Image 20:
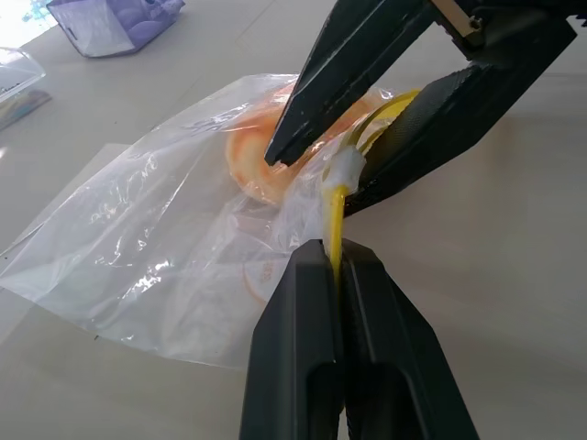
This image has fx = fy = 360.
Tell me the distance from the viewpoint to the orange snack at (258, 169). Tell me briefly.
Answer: 16.1 cm from the camera.
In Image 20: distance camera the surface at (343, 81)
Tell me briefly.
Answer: Roughly 8.7 cm from the viewpoint.
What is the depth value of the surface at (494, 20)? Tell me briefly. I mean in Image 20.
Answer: It's 8.9 cm away.
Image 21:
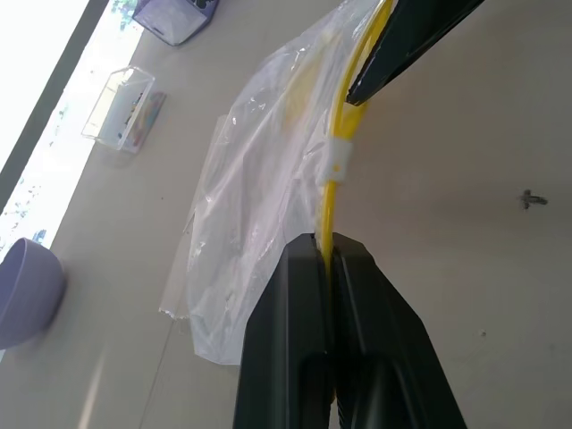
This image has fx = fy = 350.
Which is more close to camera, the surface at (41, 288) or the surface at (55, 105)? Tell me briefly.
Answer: The surface at (41, 288), I think.
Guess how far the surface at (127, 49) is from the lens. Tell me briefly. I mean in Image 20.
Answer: 40.0 cm, roughly.
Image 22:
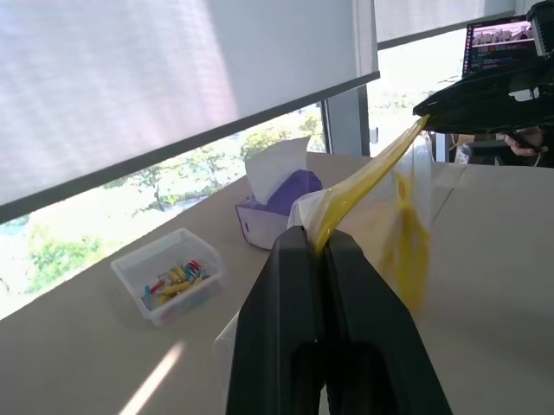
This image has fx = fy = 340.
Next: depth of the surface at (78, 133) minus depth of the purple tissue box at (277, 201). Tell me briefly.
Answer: The gap is 20.2 cm.
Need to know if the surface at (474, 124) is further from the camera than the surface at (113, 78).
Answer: no
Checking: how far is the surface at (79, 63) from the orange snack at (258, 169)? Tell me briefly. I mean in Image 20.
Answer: Roughly 40.3 cm in a straight line.
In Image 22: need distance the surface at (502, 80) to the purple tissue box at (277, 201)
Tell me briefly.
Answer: Looks like 27.1 cm.
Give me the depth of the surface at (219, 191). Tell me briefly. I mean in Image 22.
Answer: About 70.2 cm from the camera.
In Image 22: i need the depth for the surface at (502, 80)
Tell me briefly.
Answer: Around 20.8 cm.
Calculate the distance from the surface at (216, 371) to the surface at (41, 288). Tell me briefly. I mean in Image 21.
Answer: Around 32.0 cm, point to point.
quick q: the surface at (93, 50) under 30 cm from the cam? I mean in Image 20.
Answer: no
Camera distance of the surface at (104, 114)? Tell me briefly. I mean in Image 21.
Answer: 46.4 cm.
